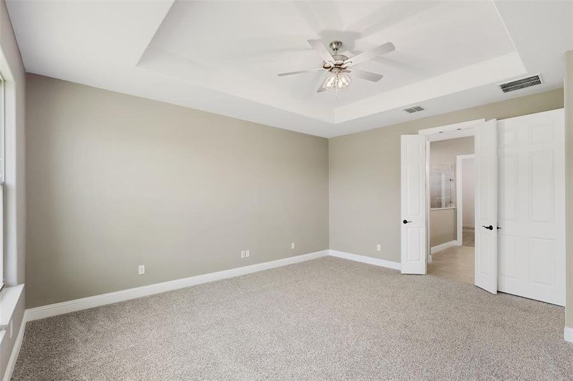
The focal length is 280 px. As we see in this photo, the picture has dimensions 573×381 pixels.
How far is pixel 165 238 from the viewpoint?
380 centimetres

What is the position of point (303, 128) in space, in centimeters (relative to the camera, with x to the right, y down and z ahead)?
(33, -118, 525)

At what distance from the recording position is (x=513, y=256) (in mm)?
3578

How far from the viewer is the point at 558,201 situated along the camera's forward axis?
3229mm

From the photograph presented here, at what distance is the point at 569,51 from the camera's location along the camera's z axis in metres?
2.47

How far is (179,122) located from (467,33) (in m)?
3.55

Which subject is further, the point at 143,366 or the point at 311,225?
the point at 311,225

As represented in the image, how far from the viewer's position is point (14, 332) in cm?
225

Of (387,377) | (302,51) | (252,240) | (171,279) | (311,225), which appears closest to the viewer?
(387,377)

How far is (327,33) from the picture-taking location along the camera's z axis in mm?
2600

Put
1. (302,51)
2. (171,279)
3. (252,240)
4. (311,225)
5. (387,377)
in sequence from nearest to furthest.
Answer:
(387,377)
(302,51)
(171,279)
(252,240)
(311,225)

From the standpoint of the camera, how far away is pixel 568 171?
8.10 feet

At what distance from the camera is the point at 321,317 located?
295 centimetres

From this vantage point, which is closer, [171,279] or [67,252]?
[67,252]

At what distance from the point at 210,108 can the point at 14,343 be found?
3.26 metres

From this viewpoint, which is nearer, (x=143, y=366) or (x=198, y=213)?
(x=143, y=366)

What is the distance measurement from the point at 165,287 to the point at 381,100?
13.6 ft

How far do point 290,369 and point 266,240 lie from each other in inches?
116

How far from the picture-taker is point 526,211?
3.46 meters

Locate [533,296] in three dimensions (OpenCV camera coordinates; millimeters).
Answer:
(3047, 1308, 3402)

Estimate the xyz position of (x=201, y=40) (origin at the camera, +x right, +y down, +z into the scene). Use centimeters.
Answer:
(-84, -148, 273)

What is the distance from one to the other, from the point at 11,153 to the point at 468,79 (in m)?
4.72

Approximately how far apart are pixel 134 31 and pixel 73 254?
98.5 inches
